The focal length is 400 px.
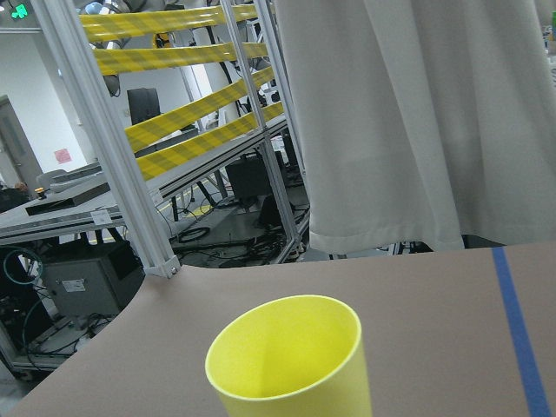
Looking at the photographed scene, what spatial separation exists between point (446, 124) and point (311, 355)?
83.3 centimetres

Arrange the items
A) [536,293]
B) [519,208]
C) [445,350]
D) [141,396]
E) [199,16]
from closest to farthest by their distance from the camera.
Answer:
1. [445,350]
2. [536,293]
3. [141,396]
4. [519,208]
5. [199,16]

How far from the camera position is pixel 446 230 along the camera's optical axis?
908 mm

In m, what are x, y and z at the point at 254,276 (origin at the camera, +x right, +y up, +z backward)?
(-0.027, -0.079, -0.479)

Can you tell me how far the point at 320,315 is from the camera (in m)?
0.22

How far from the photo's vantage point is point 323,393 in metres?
0.17

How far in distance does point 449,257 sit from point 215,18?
6.539ft

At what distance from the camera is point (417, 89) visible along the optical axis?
0.83m

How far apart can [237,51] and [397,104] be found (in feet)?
4.71

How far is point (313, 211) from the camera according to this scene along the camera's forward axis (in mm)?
1080

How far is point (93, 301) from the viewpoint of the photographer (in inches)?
79.11

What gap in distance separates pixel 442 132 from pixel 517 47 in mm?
222

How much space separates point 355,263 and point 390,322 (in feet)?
0.37

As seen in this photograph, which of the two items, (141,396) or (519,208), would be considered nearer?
(141,396)

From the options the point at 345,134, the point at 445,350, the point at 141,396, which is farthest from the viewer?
the point at 345,134

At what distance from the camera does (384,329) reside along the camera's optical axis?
12.75 inches

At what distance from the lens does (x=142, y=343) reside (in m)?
0.41

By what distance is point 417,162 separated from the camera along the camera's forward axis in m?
0.87

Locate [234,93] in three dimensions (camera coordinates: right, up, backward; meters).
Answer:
(-0.234, 0.624, -2.153)

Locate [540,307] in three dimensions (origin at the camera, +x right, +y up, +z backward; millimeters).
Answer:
(195, -72, -297)

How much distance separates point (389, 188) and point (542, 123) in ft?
1.13

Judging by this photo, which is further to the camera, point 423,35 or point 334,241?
point 334,241

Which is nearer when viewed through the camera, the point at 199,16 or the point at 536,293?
the point at 536,293
